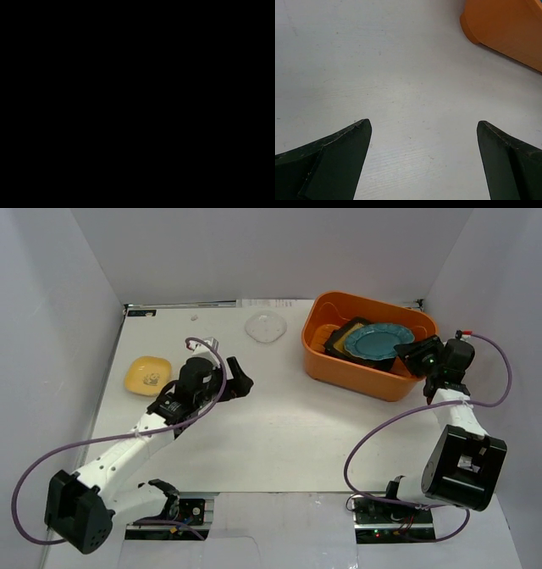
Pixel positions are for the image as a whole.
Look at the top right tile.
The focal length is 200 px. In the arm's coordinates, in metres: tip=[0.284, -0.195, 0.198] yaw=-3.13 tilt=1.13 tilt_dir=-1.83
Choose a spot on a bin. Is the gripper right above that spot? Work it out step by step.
Bin: pixel (508, 31)
Spot straight below the gripper: (370, 130)
Gap right in the image ≈ 0.202 m
Gap up in the image ≈ 0.173 m
Image right, in the arm's axes = (cos(yaw), sin(yaw)) = (cos(-3.13), sin(-3.13)) = (-1.000, -0.012)
Image up, in the arm's axes = (-sin(yaw), cos(yaw)) = (0.012, -1.000)
Move = gap right · image right + gap up · image up = 0.202 · (-1.000, -0.012) + 0.173 · (0.012, -1.000) = (-0.200, -0.175) m
Goal = tip + move = (0.284, -0.195) + (-0.200, -0.175) = (0.084, -0.370) m
Distance to move = √((-0.200)² + (-0.175)²) = 0.266 m
Lined up (within 0.02 m)? 0.266 ≥ 0.02, so no
